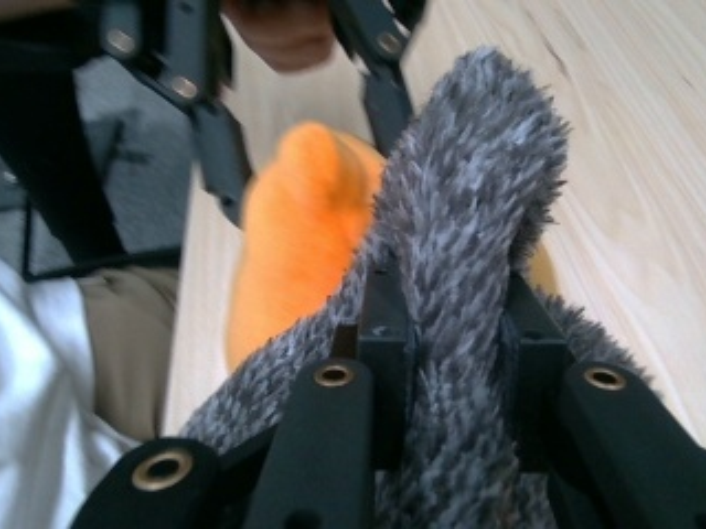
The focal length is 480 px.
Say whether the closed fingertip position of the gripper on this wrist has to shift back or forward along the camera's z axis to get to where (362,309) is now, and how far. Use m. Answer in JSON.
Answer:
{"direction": "back", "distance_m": 0.031}

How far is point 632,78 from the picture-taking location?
32.7cm

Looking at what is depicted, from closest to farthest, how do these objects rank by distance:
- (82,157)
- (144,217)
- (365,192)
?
(365,192) < (82,157) < (144,217)

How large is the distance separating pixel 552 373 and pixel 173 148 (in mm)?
1414

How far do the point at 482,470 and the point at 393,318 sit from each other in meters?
0.026

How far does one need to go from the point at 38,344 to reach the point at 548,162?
31.9 centimetres

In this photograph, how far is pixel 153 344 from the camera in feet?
1.099

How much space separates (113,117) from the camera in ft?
4.679

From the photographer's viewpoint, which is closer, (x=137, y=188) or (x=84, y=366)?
(x=84, y=366)

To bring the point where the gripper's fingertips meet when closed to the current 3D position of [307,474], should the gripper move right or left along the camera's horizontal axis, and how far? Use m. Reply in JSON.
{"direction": "left", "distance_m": 0.023}

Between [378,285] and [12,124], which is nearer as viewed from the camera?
[378,285]

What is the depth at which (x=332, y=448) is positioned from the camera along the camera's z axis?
0.179 ft

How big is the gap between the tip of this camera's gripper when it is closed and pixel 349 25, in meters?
0.094

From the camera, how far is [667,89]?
1.043ft

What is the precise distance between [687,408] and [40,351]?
0.346 m

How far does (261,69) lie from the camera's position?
371mm

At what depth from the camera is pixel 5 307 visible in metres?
0.312

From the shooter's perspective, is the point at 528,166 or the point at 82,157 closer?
the point at 528,166

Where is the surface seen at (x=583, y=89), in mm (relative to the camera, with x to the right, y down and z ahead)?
(163, -124, 326)

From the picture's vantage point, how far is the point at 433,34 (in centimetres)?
37.9

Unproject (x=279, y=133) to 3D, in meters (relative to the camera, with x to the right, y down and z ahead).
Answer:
(-0.049, -0.088, 0.327)

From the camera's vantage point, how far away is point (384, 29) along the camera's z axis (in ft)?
0.473

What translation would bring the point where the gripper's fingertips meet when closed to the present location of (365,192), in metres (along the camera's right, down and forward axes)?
(-0.015, -0.026, 0.022)

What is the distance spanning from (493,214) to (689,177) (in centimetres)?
26.6

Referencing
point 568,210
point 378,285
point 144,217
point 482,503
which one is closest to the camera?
point 482,503

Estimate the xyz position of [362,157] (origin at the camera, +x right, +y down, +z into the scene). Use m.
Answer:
(0.003, -0.031, 0.142)

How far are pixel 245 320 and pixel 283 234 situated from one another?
0.086 feet
